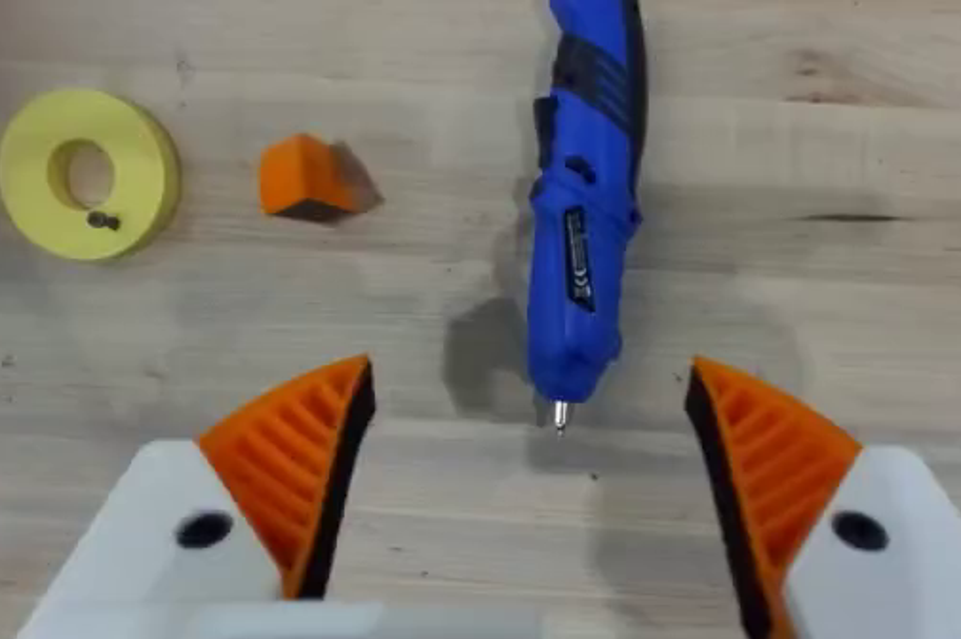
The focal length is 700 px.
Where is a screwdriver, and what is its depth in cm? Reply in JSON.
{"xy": [585, 210], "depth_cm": 33.1}
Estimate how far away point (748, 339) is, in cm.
37.7
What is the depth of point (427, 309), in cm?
38.1
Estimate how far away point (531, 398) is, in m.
0.385
